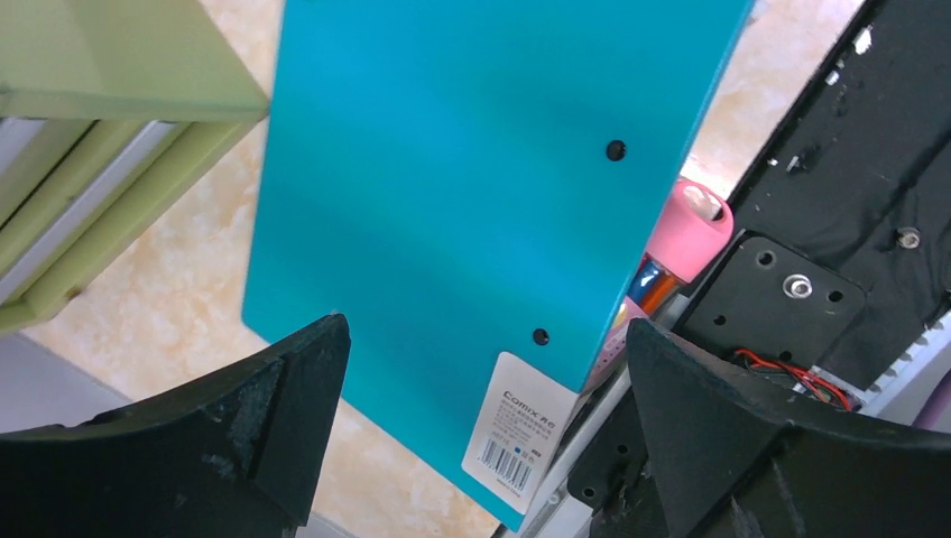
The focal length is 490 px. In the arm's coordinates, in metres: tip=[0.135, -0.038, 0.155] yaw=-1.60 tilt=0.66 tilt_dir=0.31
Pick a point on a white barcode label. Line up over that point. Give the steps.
White barcode label: pixel (519, 430)
Going straight down, the gripper lands at: (523, 273)
Error right in the image: about 0.000 m
Error up in the image: about -0.079 m
Image right, in the arm's axes = (cos(yaw), sin(yaw)) = (cos(-1.60), sin(-1.60)) = (-0.029, -1.000)
Image up, in the arm's axes = (-sin(yaw), cos(yaw)) = (1.000, -0.029)
Move = error right * image right + error up * image up = 0.000 * (-0.029, -1.000) + (-0.079) * (1.000, -0.029) = (-0.079, 0.002) m
Target = tip + move = (0.135, -0.038) + (-0.079, 0.002) = (0.056, -0.036) m
Distance to move = sqrt((-0.079)^2 + 0.002^2) = 0.079 m
Lined up already (within 0.02 m)? 0.079 >= 0.02, so no
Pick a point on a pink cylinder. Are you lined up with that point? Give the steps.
Pink cylinder: pixel (700, 219)
Going straight down, the gripper lands at: (523, 273)
Error right in the image: about 0.076 m
Error up in the image: about 0.022 m
Image right, in the arm's axes = (cos(yaw), sin(yaw)) = (cos(-1.60), sin(-1.60)) = (-0.029, -1.000)
Image up, in the arm's axes = (-sin(yaw), cos(yaw)) = (1.000, -0.029)
Move = error right * image right + error up * image up = 0.076 * (-0.029, -1.000) + 0.022 * (1.000, -0.029) = (0.020, -0.077) m
Target = tip + move = (0.135, -0.038) + (0.020, -0.077) = (0.155, -0.115) m
Distance to move = sqrt(0.020^2 + (-0.077)^2) = 0.080 m
Lined up (within 0.02 m)? 0.080 >= 0.02, so no
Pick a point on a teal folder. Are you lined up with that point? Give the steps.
Teal folder: pixel (449, 168)
Going straight down, the gripper lands at: (523, 273)
Error right in the image: about -0.039 m
Error up in the image: about 0.045 m
Image right, in the arm's axes = (cos(yaw), sin(yaw)) = (cos(-1.60), sin(-1.60)) = (-0.029, -1.000)
Image up, in the arm's axes = (-sin(yaw), cos(yaw)) = (1.000, -0.029)
Move = error right * image right + error up * image up = -0.039 * (-0.029, -1.000) + 0.045 * (1.000, -0.029) = (0.046, 0.038) m
Target = tip + move = (0.135, -0.038) + (0.046, 0.038) = (0.181, 0.000) m
Distance to move = sqrt(0.046^2 + 0.038^2) = 0.060 m
Lined up (within 0.02 m)? 0.060 >= 0.02, so no
